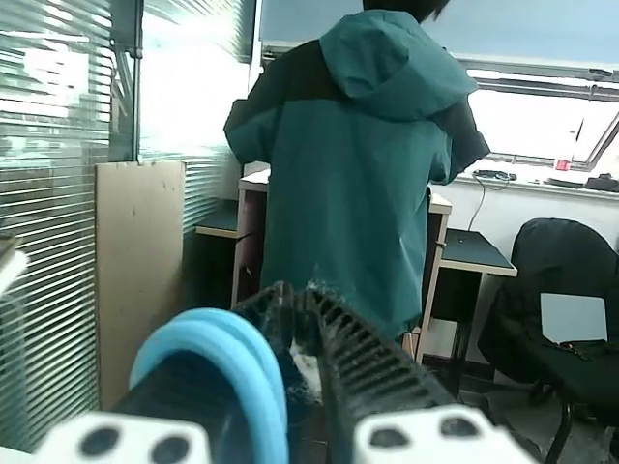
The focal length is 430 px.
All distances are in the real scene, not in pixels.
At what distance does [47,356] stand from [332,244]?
0.631 metres

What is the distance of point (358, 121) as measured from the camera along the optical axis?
31.14 inches

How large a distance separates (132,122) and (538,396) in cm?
205.7

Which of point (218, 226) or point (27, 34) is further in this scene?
point (218, 226)

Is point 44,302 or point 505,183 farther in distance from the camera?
point 505,183

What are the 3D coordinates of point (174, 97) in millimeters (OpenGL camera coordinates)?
(-418, 393, -1272)

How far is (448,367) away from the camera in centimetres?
208.3

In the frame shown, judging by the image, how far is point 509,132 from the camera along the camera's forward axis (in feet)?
6.641

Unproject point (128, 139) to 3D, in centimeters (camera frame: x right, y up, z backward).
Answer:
(-47.1, 23.0, -108.4)

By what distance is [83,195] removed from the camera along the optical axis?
95.2 centimetres

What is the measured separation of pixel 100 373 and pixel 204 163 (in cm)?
73.7

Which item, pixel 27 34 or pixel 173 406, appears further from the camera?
pixel 27 34

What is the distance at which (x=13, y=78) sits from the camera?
2.501ft

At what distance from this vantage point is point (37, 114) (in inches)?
32.28

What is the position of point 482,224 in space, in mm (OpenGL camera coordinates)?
(765, 36, -2043)

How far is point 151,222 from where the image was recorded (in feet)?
3.952

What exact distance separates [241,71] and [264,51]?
0.729 feet

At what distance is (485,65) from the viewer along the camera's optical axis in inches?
71.39

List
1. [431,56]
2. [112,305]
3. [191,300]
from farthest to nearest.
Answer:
[191,300] > [112,305] > [431,56]

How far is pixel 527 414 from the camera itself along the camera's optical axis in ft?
6.307

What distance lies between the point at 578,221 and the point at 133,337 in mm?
1858

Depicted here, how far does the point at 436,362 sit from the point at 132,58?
1.787m

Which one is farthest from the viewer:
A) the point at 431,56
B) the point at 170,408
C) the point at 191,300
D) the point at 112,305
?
the point at 191,300
